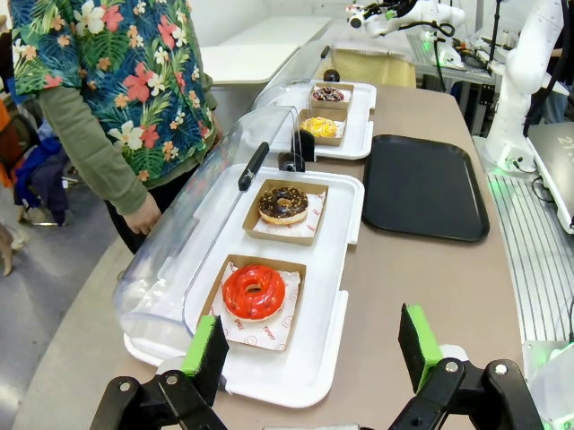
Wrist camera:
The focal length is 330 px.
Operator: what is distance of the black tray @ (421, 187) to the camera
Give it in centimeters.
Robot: 65.7 centimeters.
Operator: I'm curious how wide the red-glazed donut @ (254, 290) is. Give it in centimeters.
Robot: 9.0 centimeters.
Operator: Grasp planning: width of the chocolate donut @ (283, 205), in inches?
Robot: 3.6 inches.
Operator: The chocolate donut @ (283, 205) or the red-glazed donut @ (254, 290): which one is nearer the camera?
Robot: The red-glazed donut.
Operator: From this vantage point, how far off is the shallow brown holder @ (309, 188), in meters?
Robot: 0.644 meters.
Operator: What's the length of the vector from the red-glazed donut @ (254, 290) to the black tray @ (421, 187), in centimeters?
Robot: 42.3 centimeters.
